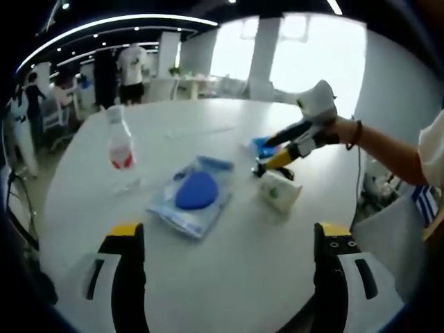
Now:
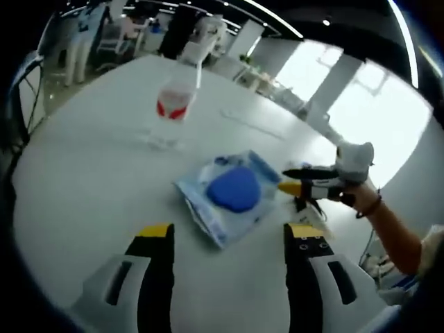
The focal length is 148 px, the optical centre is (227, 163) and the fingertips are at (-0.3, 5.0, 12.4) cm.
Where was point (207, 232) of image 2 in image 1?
[184, 230]
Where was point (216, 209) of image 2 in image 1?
[185, 212]
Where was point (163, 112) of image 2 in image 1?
[118, 166]
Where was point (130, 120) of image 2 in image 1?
[100, 181]
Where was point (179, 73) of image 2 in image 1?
[114, 131]
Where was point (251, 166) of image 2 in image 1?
[204, 168]
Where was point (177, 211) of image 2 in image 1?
[157, 227]
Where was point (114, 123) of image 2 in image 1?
[90, 190]
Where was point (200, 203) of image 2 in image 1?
[172, 213]
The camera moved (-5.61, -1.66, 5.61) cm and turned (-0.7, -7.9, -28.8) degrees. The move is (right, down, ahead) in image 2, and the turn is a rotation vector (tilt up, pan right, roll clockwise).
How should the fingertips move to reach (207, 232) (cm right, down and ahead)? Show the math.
In image 1: (184, 230)
Lens distortion: small
Without the rotation = (184, 230) rotated by (0.7, 7.9, 28.8) degrees = (180, 202)
Disparity in y = 202 − 232 = -30 px
Pixels from centre = 202 − 163 = 39 px
Depth = (focal length × move down − pixels from centre × move ahead) ÷ disparity = (148 × (-1.66) − 39 × 5.61) ÷ (-30) = (-245.68 − 218.79) ÷ (-30) = -464.47 ÷ (-30) = 15.5 cm
Right of the camera ≈ -2.3 cm
Down from the camera ≈ 7.9 cm
From the fingertips = (right, down, depth) − fingertips = (-2.3, 7.9, 15.5) − (-0.3, 5.0, 12.4) = (-2.0, 2.9, 3.1) cm
Would closing now pinch that exact spot? no
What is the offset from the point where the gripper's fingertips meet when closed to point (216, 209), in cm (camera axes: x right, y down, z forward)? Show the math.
In image 1: (185, 212)
Lens distortion: too large to triangulate
Estimated depth ≈ 19.5 cm
Right of the camera ≈ -1.6 cm
Down from the camera ≈ 6.3 cm
From the fingertips = (right, down, depth) − fingertips = (-1.6, 6.3, 19.5) − (-0.3, 5.0, 12.4) = (-1.3, 1.3, 7.1) cm
Would closing now pinch that exact spot? no
